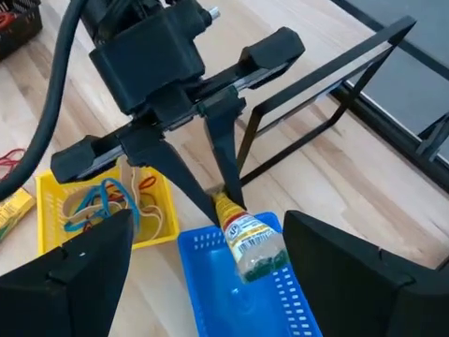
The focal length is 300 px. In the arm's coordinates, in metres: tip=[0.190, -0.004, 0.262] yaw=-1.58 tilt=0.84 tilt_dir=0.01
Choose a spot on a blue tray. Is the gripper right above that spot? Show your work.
Blue tray: at (260, 309)
Spot straight below the gripper: (198, 288)
Gap right in the image ≈ 0.072 m
Gap up in the image ≈ -0.016 m
Image right, in the arm's axes = (cos(yaw), sin(yaw)) = (cos(-1.58), sin(-1.58)) = (-0.009, -1.000)
Image up, in the arm's axes = (-sin(yaw), cos(yaw)) = (1.000, -0.009)
Move = gap right × image right + gap up × image up = 0.072 × (-0.009, -1.000) + (-0.016) × (1.000, -0.009) = (-0.017, -0.072) m
Target = tip + move = (0.190, -0.004) + (-0.017, -0.072) = (0.173, -0.076) m
Distance to move = √((-0.017)² + (-0.072)²) = 0.074 m
Lined up (within 0.02 m)? 0.074 ≥ 0.02, so no
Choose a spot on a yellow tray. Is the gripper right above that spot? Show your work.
Yellow tray: at (52, 192)
Spot straight below the gripper: (198, 288)
Gap right in the image ≈ -0.178 m
Gap up in the image ≈ 0.115 m
Image right, in the arm's axes = (cos(yaw), sin(yaw)) = (cos(-1.58), sin(-1.58)) = (-0.009, -1.000)
Image up, in the arm's axes = (-sin(yaw), cos(yaw)) = (1.000, -0.009)
Move = gap right × image right + gap up × image up = -0.178 × (-0.009, -1.000) + 0.115 × (1.000, -0.009) = (0.117, 0.177) m
Target = tip + move = (0.190, -0.004) + (0.117, 0.177) = (0.307, 0.173) m
Distance to move = √(0.117² + 0.177²) = 0.212 m
Lined up (within 0.02 m)? 0.212 ≥ 0.02, so no
